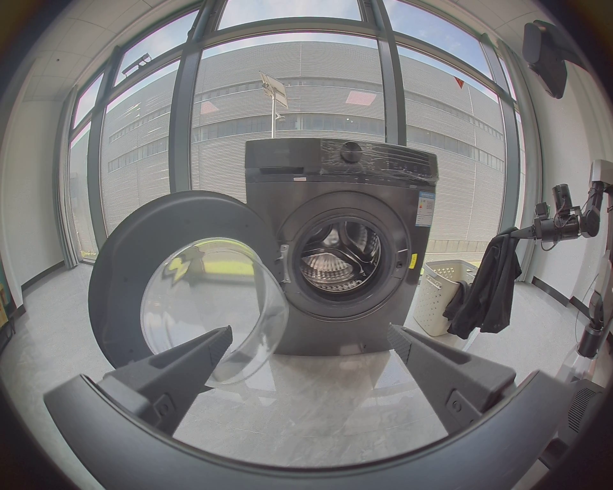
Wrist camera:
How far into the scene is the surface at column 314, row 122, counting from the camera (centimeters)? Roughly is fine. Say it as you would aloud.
Ninety-five centimetres.
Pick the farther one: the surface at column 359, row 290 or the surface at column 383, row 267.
The surface at column 359, row 290.
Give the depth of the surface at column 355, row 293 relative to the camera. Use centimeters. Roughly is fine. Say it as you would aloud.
Sixty-two centimetres.
